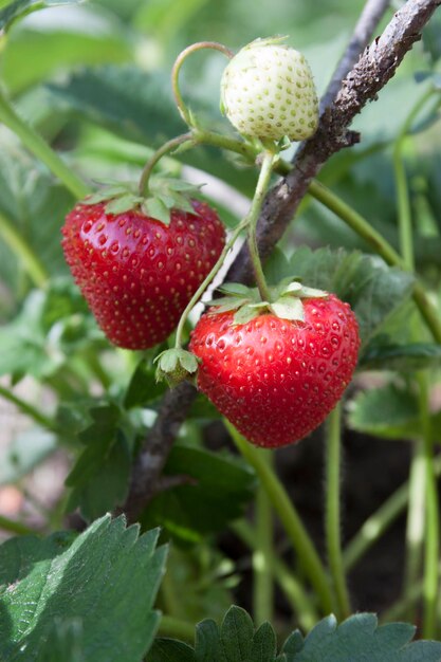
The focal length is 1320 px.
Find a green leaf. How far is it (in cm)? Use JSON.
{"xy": [354, 283], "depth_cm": 29.5}
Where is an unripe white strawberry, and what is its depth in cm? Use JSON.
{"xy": [270, 92], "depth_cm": 24.8}
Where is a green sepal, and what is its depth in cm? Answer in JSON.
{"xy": [148, 202], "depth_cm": 27.3}
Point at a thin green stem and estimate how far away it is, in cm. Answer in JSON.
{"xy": [335, 512], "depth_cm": 31.6}
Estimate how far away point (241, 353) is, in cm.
25.6
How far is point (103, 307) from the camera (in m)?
0.282
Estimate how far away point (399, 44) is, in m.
0.250
